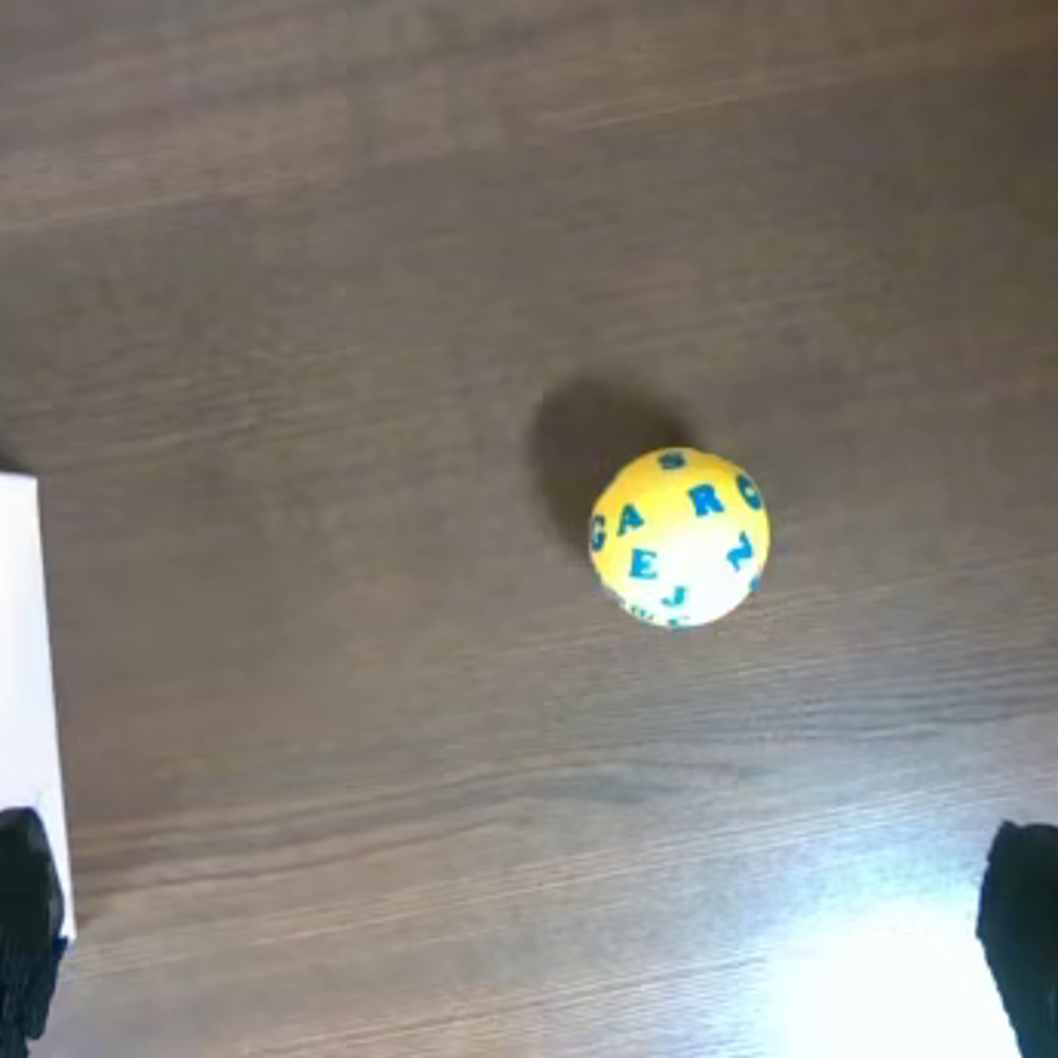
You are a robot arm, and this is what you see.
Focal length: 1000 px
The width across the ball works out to 63 mm.
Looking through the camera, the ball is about 345 mm away.
